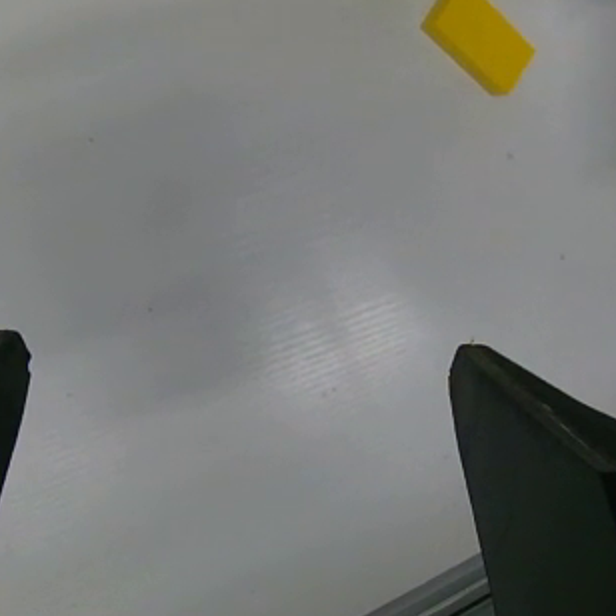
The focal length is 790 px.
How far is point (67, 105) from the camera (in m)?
0.294
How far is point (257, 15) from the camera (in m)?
0.316
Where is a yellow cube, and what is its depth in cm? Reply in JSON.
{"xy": [469, 29], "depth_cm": 34.2}
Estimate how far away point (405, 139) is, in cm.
35.0
